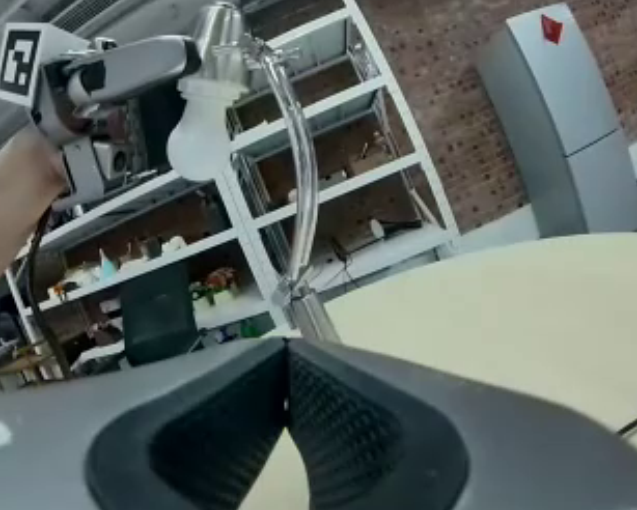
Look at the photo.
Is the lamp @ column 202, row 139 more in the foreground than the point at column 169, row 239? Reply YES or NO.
YES
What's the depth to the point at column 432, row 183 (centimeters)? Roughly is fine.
144 cm
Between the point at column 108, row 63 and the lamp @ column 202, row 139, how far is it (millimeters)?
85 mm
